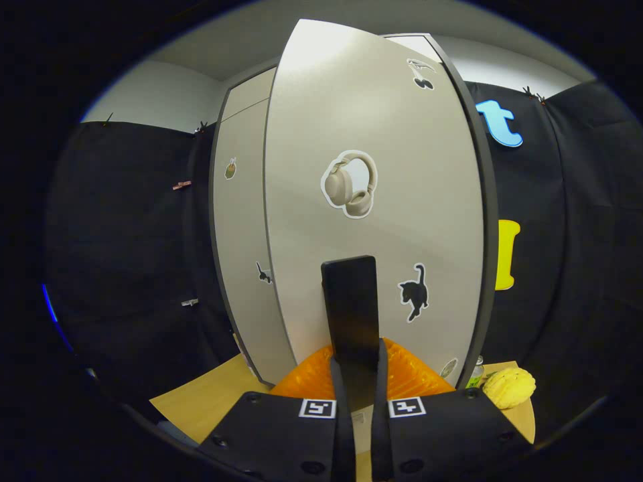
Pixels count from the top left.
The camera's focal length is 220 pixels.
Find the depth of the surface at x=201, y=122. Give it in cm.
Around 102.7 centimeters

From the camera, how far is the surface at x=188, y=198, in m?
Around 0.945 meters

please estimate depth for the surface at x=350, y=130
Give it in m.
Around 0.129 meters

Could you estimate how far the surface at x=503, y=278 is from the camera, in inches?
Around 20.8 inches

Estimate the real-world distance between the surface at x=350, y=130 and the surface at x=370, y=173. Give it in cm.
Around 3.8 centimeters

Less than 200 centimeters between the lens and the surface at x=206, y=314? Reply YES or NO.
YES

